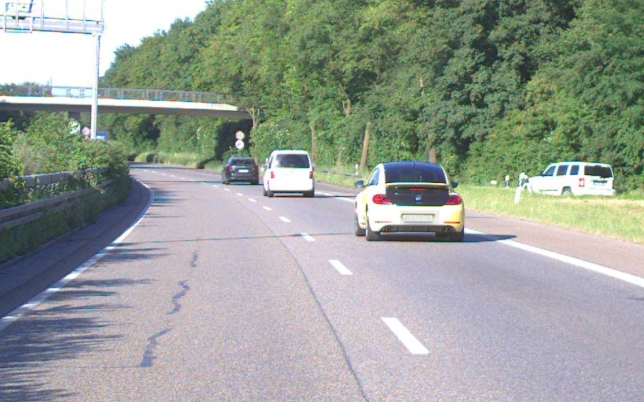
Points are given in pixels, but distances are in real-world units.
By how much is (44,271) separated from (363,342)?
10.6 metres

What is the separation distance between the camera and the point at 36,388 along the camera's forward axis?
48.9ft

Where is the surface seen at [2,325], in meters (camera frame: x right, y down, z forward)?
(-2.87, 1.11, 20.13)

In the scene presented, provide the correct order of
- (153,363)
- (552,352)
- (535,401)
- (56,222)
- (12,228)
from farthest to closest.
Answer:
(56,222), (12,228), (552,352), (153,363), (535,401)

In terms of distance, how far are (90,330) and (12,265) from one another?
29.4 feet

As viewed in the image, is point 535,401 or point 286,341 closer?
point 535,401

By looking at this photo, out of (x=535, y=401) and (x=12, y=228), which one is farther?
(x=12, y=228)

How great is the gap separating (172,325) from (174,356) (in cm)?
302

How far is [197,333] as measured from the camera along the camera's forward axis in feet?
64.2

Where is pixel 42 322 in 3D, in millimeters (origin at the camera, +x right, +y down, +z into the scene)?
(-2510, 1090, 20159)

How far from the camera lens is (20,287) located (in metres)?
25.6

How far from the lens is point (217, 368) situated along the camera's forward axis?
16142 millimetres

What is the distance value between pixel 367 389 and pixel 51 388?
210 cm

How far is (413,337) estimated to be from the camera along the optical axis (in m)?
19.2

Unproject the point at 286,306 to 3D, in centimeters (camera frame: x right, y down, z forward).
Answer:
(-36, 107, 2286)

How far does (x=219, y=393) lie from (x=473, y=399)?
5.38ft

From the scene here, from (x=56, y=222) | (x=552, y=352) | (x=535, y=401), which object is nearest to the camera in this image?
(x=535, y=401)

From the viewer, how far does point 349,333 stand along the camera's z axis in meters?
19.6

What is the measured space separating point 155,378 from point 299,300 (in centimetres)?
873

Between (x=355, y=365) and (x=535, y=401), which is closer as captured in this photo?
(x=535, y=401)

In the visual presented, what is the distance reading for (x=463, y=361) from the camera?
673 inches

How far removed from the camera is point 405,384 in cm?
1527

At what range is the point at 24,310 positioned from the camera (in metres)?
22.2
